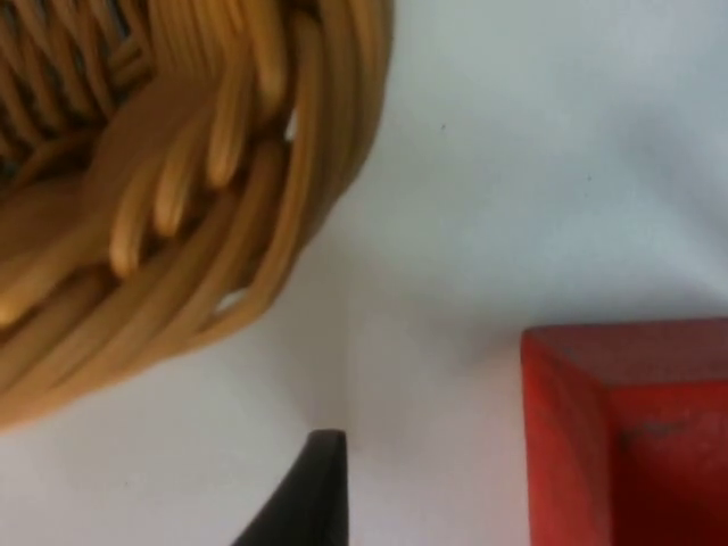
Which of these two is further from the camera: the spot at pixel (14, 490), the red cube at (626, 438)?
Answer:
spot at pixel (14, 490)
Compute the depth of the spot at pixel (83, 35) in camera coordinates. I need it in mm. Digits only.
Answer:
117
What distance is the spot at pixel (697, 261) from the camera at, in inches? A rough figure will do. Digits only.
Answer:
5
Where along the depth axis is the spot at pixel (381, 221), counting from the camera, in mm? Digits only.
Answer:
133
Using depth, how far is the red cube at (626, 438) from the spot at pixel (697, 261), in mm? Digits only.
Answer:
59
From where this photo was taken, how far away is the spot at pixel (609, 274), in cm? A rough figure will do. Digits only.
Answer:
13
